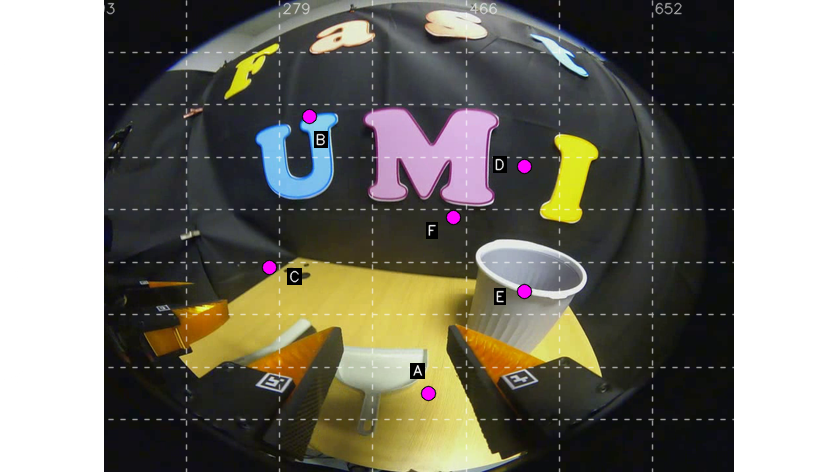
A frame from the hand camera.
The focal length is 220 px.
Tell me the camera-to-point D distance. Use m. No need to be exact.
approximately 0.41 m
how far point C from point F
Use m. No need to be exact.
approximately 0.66 m
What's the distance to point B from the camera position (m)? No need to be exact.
approximately 0.39 m
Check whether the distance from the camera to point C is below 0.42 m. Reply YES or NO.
NO
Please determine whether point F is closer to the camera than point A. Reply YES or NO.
NO
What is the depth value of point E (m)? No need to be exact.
approximately 0.24 m
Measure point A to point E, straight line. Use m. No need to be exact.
approximately 0.24 m
